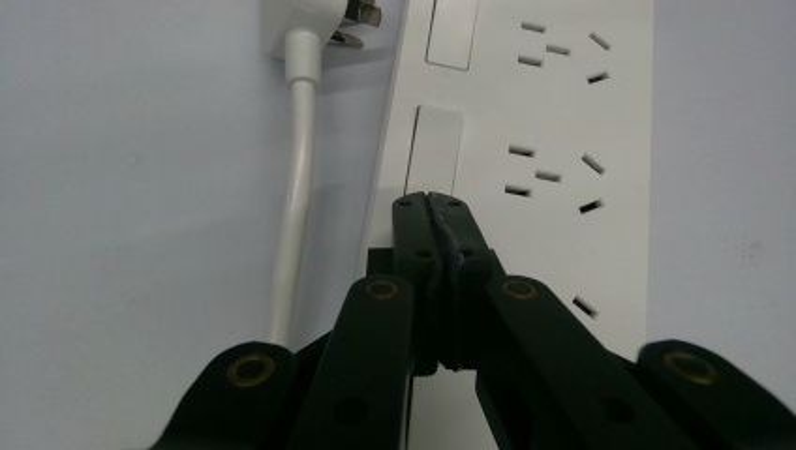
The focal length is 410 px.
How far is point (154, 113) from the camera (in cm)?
13.8
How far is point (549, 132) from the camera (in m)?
0.127
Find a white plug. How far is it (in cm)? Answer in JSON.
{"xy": [310, 23], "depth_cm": 12.1}
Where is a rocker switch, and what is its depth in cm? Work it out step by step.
Position in the image: (434, 150)
Edge pixels: (412, 148), (459, 155)
Span in the image = √((459 - 412)² + (155 - 148)²) = 48 px
Physical span ≈ 1.4 cm
Depth = focal length × physical span / span in the image = 410 × 1.4 / 48 = 12.0 cm
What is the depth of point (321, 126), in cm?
14.4
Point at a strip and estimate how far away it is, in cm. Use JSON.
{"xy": [564, 235], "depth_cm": 12.1}
